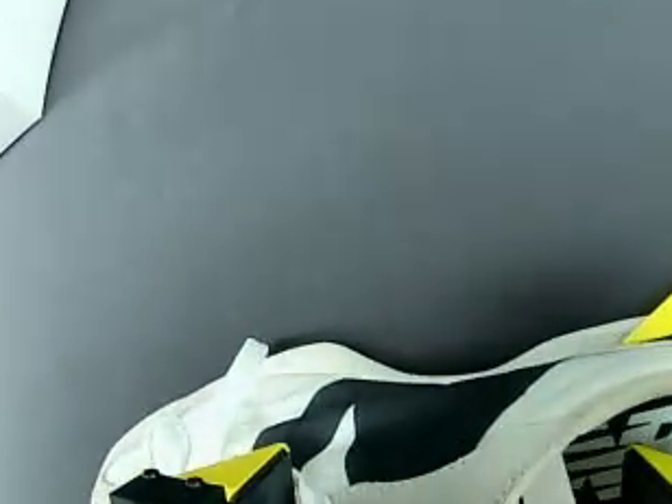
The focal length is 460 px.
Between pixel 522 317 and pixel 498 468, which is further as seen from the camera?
pixel 522 317

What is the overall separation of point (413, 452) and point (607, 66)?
0.601ft

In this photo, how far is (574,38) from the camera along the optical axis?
0.584 feet

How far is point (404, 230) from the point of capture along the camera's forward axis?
0.190m

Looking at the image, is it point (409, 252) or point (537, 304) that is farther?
point (409, 252)

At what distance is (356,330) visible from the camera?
0.190m

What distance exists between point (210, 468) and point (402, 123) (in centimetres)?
15.8

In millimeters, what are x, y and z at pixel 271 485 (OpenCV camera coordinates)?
(-17, 51, 94)

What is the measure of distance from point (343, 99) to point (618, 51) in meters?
0.132

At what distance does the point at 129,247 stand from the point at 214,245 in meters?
0.061

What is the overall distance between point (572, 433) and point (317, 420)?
0.073 meters

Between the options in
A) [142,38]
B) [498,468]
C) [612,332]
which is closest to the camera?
[498,468]

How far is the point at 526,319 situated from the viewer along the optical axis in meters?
0.167

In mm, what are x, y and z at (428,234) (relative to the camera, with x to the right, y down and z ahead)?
(38, -7, 186)

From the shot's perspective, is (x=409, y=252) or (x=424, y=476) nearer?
(x=424, y=476)

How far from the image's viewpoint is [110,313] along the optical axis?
0.239 m

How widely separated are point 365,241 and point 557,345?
0.292 feet

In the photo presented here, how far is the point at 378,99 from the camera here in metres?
0.204

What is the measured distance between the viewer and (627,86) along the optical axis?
0.547 ft

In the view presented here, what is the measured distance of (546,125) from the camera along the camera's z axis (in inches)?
6.94

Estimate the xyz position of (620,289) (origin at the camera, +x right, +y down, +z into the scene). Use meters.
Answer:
(0.111, 0.014, 0.156)

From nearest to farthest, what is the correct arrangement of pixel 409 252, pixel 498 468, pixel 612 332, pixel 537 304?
pixel 498 468 < pixel 612 332 < pixel 537 304 < pixel 409 252

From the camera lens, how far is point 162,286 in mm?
228
